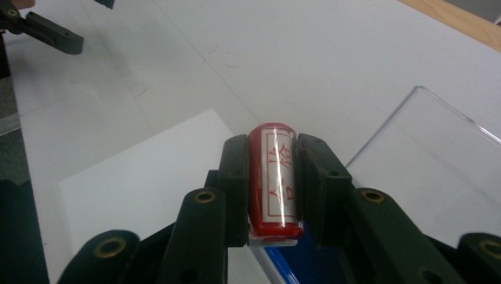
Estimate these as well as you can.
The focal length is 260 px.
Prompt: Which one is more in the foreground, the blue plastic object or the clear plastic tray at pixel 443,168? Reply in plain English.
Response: It looks like the blue plastic object is nearer.

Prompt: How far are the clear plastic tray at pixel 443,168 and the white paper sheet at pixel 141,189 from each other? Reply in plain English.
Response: Somewhere around 25.9 cm.

